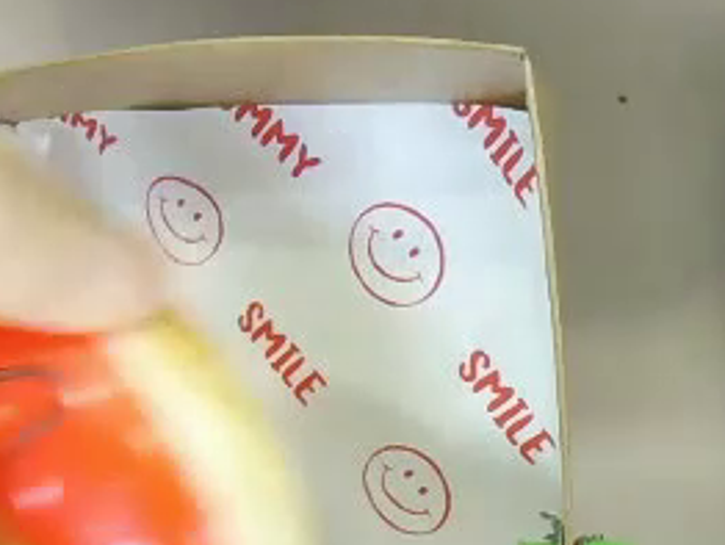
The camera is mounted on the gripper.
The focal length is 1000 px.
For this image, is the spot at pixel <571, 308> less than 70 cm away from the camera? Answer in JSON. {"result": true}
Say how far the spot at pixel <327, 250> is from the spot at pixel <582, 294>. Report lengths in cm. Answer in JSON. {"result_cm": 16.5}
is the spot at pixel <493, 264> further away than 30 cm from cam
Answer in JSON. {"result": false}
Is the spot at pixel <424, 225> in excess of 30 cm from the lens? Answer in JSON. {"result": false}
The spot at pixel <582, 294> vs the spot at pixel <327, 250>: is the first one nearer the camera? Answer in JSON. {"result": false}
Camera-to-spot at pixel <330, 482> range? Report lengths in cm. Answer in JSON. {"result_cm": 16.7}
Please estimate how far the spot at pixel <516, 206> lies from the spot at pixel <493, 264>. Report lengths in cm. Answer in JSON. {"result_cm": 1.0}
